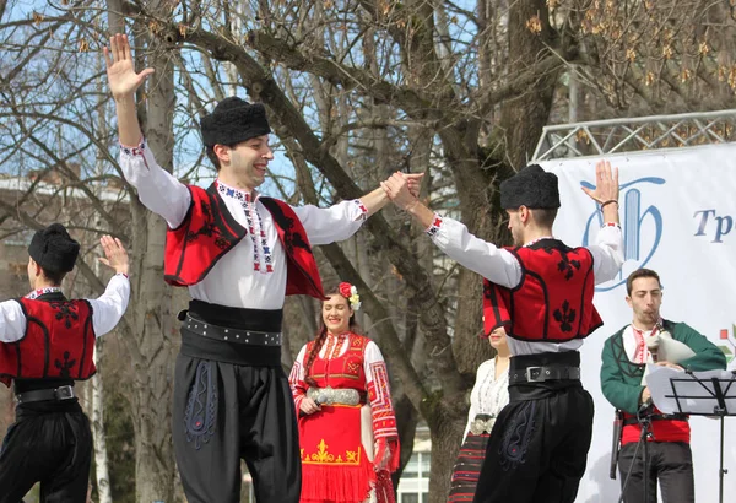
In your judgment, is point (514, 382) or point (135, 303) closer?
point (514, 382)

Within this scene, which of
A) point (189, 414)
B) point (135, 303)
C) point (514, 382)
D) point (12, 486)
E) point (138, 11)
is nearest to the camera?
point (189, 414)

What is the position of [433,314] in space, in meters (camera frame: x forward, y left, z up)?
(15.65, -0.58, -0.56)

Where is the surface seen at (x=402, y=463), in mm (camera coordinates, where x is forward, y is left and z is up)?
(22793, -452, -2738)

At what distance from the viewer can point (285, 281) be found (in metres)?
6.54

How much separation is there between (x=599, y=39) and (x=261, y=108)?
8752mm

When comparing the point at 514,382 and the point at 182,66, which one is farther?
the point at 182,66

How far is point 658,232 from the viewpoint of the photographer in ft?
37.7

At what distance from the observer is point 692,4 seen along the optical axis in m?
15.2

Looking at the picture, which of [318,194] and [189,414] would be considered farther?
[318,194]

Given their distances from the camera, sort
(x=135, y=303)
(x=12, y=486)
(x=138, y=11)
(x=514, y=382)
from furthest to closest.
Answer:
1. (x=135, y=303)
2. (x=138, y=11)
3. (x=12, y=486)
4. (x=514, y=382)

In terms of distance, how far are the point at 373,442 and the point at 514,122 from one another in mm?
5227

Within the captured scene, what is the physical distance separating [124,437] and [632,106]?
21297mm

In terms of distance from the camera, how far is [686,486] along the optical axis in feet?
31.9

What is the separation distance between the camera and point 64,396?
29.3 feet

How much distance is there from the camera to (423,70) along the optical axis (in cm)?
1513

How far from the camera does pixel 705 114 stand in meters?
11.3

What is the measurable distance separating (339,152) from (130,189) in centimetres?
356

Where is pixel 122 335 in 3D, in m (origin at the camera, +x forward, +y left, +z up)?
(18.55, 2.59, -0.88)

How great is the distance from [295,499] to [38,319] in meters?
2.94

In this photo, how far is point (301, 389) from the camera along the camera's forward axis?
11.7 m

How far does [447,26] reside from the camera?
18.1 metres

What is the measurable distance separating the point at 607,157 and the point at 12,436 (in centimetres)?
483
